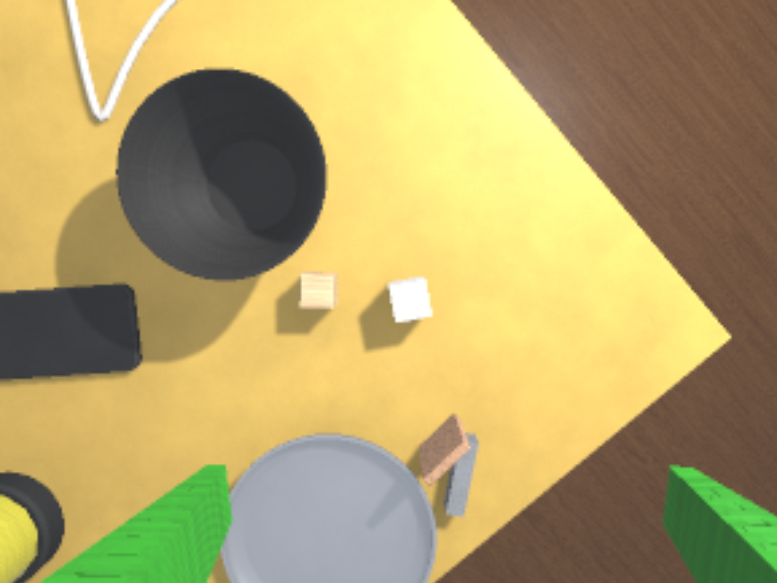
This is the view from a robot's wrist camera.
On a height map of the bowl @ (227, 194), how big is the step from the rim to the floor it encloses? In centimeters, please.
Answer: About 6.4 centimetres
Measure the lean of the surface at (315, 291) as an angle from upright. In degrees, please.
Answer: About 90 degrees
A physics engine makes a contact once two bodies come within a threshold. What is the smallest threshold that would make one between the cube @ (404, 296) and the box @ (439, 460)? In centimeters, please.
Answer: About 8.8 centimetres
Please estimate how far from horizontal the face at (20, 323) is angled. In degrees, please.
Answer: About 0 degrees
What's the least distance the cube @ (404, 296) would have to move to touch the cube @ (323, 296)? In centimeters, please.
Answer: About 4.2 centimetres
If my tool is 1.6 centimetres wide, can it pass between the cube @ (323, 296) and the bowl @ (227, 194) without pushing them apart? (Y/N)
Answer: Y
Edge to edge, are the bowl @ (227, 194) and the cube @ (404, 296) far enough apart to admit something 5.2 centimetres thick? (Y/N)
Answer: Y
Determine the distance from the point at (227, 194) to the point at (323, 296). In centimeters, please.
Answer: About 11.2 centimetres
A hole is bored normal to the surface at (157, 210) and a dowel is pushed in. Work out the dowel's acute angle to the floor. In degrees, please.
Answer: About 25 degrees
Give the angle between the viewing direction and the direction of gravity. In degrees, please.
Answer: About 8 degrees
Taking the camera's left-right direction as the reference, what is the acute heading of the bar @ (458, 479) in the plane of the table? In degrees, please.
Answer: About 80 degrees
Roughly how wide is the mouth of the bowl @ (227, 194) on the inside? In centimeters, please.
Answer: About 13.4 centimetres
